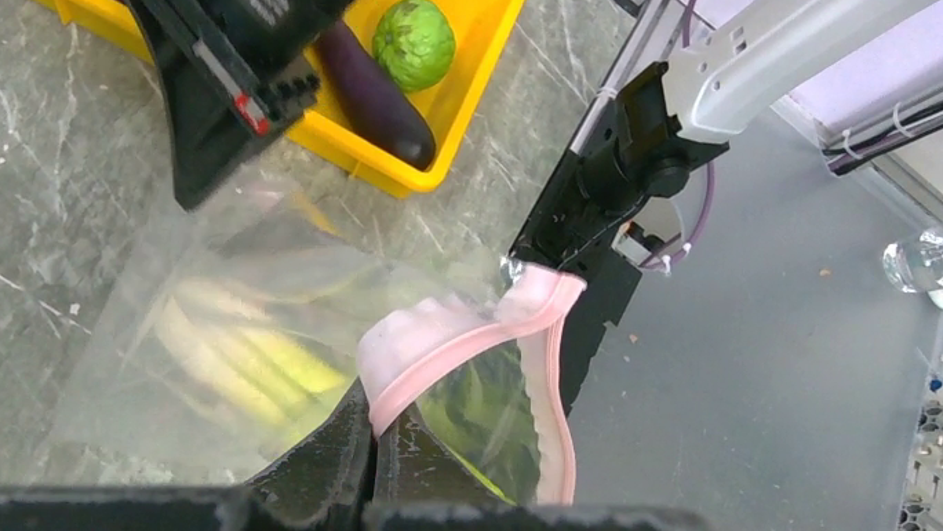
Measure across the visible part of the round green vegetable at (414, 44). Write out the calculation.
Real size ~ 6.3 cm
Opposite edges: (386, 70), (445, 18)
Apparent size = sqrt((445 - 386)**2 + (70 - 18)**2) = 79 px
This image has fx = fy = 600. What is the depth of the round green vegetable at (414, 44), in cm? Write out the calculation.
Distance from the camera = focal length * real size / apparent size = 600 * 6.3 / 79 = 47.8 cm
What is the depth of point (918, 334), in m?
0.69
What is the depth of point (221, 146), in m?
0.32
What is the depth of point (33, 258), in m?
0.42
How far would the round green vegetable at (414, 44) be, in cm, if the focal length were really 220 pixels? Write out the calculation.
Distance from the camera = focal length * real size / apparent size = 220 * 6.3 / 79 = 17.5 cm
